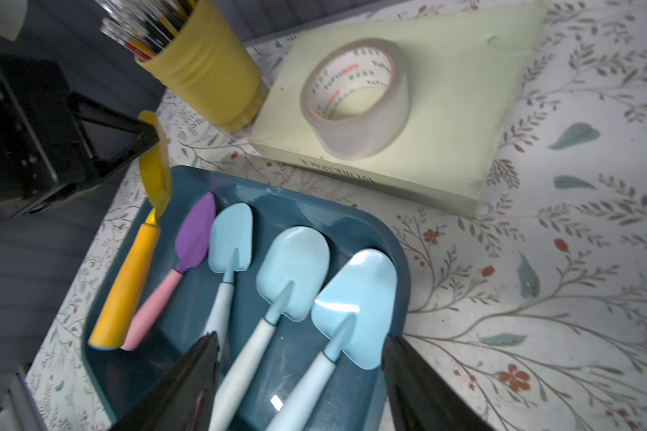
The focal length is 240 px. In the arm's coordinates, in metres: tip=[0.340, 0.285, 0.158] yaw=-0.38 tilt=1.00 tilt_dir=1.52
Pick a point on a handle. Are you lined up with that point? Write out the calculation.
Handle: pixel (322, 370)
Where the gripper would land, going straight down: (375, 343)
Error right in the picture ≈ -0.046 m
Error up in the picture ≈ -0.019 m
Picture right, in the arm's axes = (cos(yaw), sin(yaw)) = (cos(-0.38), sin(-0.38)) = (0.929, -0.371)
Picture up, in the arm's axes = (-sin(yaw), cos(yaw)) = (0.371, 0.929)
Move = error right × picture right + error up × picture up = -0.046 × (0.929, -0.371) + (-0.019) × (0.371, 0.929) = (-0.050, -0.001) m
Goal = tip + move = (0.340, 0.285) + (-0.050, -0.001) = (0.290, 0.284) m
Length of the move = √((-0.050)² + (-0.001)²) = 0.050 m
Lined up (within 0.02 m)? 0.050 ≥ 0.02, so no
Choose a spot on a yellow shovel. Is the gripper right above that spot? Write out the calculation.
Yellow shovel: pixel (108, 334)
Where the gripper would land, going straight down: (375, 343)
Error right in the picture ≈ -0.172 m
Error up in the picture ≈ 0.005 m
Picture right, in the arm's axes = (cos(yaw), sin(yaw)) = (cos(-0.38), sin(-0.38)) = (0.929, -0.371)
Picture up, in the arm's axes = (-sin(yaw), cos(yaw)) = (0.371, 0.929)
Move = error right × picture right + error up × picture up = -0.172 × (0.929, -0.371) + 0.005 × (0.371, 0.929) = (-0.158, 0.068) m
Goal = tip + move = (0.340, 0.285) + (-0.158, 0.068) = (0.182, 0.353) m
Length of the move = √((-0.158)² + 0.068²) = 0.172 m
Lined up (within 0.02 m)? 0.172 ≥ 0.02, so no
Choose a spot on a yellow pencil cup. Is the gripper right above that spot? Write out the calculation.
Yellow pencil cup: pixel (204, 66)
Where the gripper would land, going straight down: (375, 343)
Error right in the picture ≈ -0.141 m
Error up in the picture ≈ 0.269 m
Picture right, in the arm's axes = (cos(yaw), sin(yaw)) = (cos(-0.38), sin(-0.38)) = (0.929, -0.371)
Picture up, in the arm's axes = (-sin(yaw), cos(yaw)) = (0.371, 0.929)
Move = error right × picture right + error up × picture up = -0.141 × (0.929, -0.371) + 0.269 × (0.371, 0.929) = (-0.031, 0.302) m
Goal = tip + move = (0.340, 0.285) + (-0.031, 0.302) = (0.309, 0.587) m
Length of the move = √((-0.031)² + 0.302²) = 0.304 m
Lined up (within 0.02 m)? 0.304 ≥ 0.02, so no
